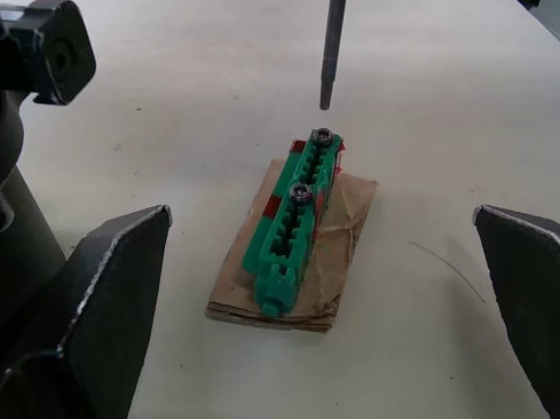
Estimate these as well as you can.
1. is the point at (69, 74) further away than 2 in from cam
yes
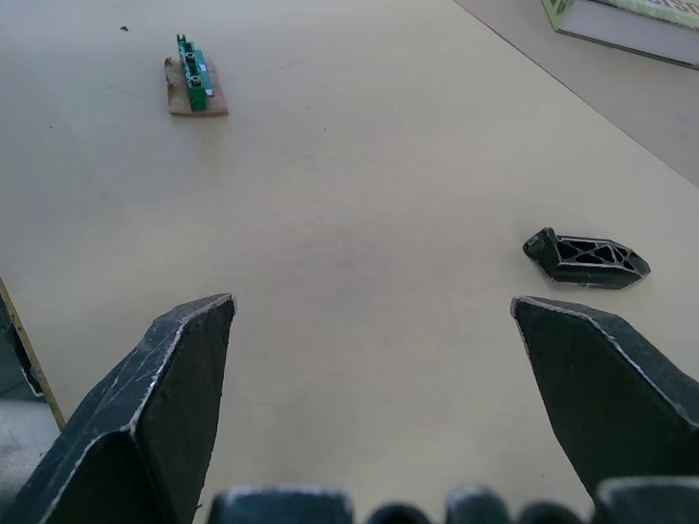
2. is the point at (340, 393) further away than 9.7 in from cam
no
